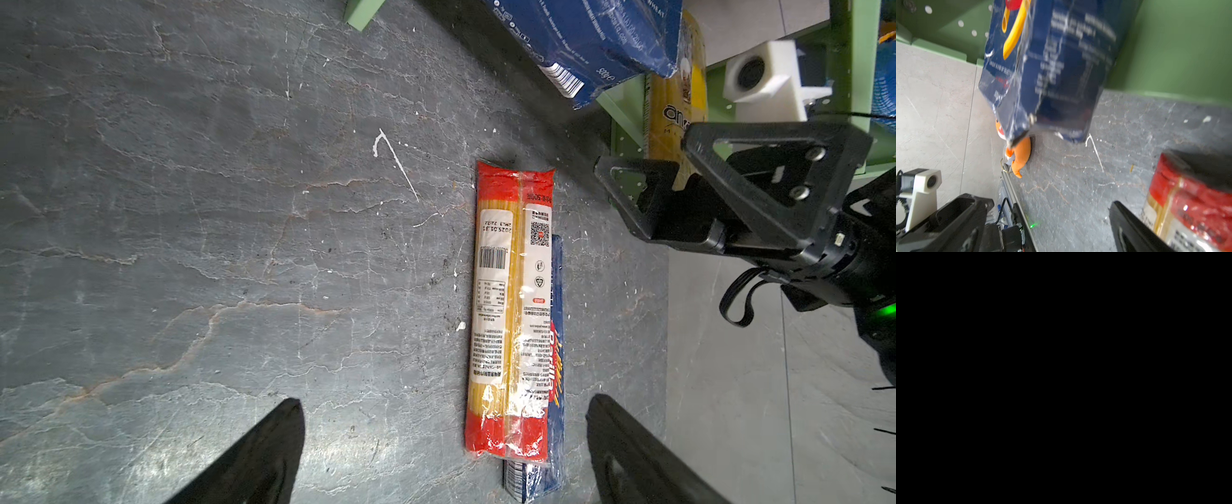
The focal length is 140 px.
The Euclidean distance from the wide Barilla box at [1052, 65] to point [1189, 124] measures 184 millimetres.
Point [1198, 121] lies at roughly 171 millimetres from the camera.
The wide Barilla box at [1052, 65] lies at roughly 65 millimetres from the camera.
